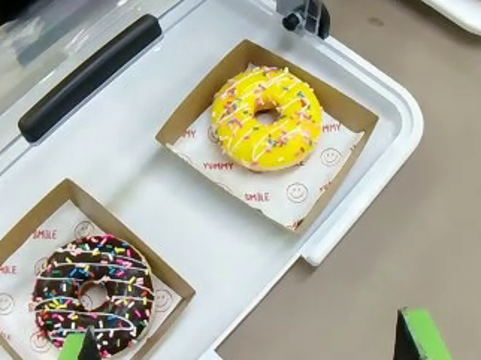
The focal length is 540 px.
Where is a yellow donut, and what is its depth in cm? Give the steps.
Position in the image: (260, 145)
Endpoints: (212, 119), (321, 119)
Size in the image = 321 - 212 = 109 px
Actual size ≈ 9.0 cm
Depth = focal length · actual size / size in the image = 540 · 9.0 / 109 = 44.6 cm
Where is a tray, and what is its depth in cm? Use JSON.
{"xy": [144, 185], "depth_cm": 45.0}
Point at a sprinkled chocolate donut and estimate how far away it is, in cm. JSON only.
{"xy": [108, 263], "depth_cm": 38.3}
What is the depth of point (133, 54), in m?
0.28
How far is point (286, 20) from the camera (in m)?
0.47
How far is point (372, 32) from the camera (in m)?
0.53
